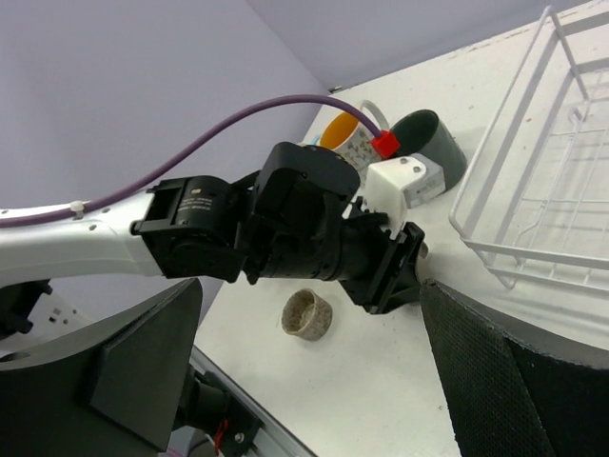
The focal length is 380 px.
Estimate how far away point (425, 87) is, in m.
0.686
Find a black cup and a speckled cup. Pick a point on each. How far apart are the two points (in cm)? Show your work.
Black cup: pixel (422, 133), depth: about 53.3 cm
Speckled cup: pixel (307, 313), depth: about 57.8 cm
Offset in the image plane: about 31.2 cm
Depth offset = 57.8 - 53.3 = 4.5 cm
Straight-line distance = sqrt(offset in the image plane^2 + depth offset^2) = sqrt(31.2^2 + 4.5^2) = 31.5 cm
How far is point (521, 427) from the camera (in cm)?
7.7
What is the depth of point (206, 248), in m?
0.274
